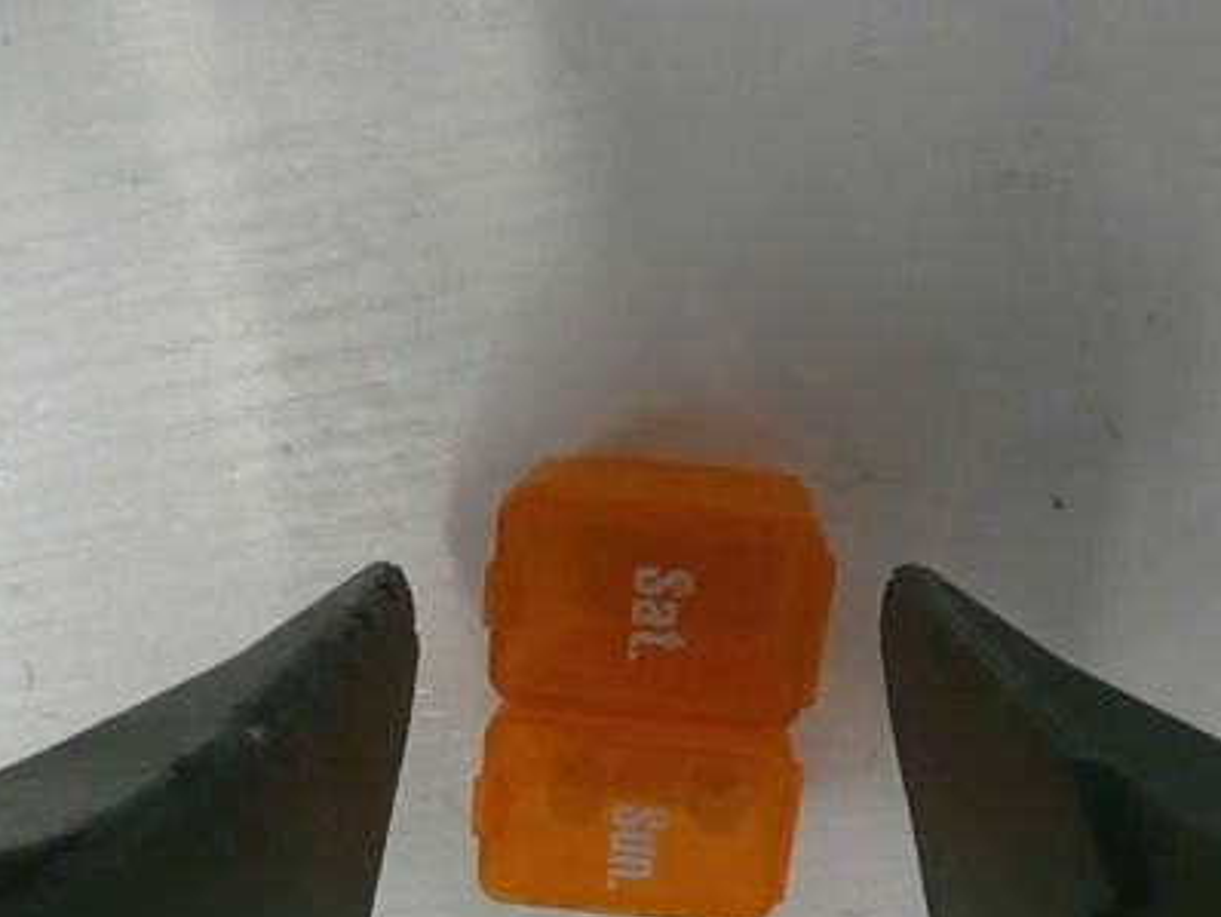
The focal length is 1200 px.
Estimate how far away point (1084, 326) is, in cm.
15.2
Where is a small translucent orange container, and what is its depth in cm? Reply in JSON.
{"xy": [661, 593], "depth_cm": 14.1}
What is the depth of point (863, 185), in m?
0.148
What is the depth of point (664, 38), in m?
0.144
